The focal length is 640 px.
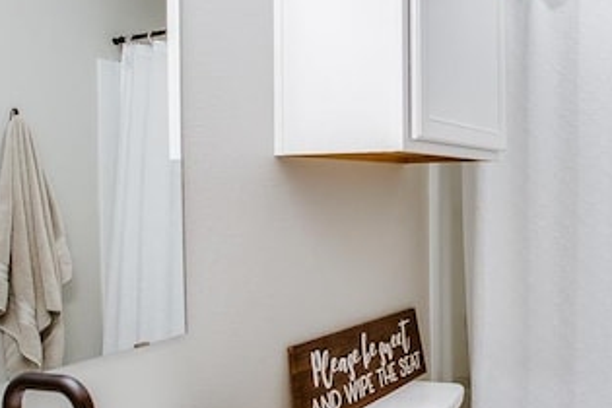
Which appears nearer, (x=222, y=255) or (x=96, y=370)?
(x=96, y=370)

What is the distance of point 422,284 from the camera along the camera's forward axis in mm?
2010

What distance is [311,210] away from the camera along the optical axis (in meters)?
1.50

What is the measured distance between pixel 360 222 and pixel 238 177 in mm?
474

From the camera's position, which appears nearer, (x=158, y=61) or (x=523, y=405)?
(x=158, y=61)

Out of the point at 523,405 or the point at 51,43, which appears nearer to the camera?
the point at 51,43

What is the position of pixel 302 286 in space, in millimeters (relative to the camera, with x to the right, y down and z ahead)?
(-2, 185, 1461)

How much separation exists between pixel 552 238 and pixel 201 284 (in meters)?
1.14

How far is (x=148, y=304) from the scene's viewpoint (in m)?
1.15

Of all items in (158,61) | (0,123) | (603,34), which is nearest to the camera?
(0,123)

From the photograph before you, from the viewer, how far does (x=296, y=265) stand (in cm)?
145

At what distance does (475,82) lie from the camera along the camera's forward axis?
4.87ft

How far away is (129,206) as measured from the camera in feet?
3.70

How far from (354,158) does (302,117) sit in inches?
9.9

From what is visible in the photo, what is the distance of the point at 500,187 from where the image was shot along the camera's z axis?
6.39ft

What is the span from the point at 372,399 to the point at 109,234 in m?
0.84

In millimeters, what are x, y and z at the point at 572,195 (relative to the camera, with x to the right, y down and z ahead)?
(809, -27, 1849)

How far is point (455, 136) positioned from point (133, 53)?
661 mm

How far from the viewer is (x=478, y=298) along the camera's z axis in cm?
199

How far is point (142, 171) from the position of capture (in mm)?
1140

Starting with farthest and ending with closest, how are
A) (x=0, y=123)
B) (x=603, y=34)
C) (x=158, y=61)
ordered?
(x=603, y=34), (x=158, y=61), (x=0, y=123)

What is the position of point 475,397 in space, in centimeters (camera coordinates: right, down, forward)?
(54, 62, 200)

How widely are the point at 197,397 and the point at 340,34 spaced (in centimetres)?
74
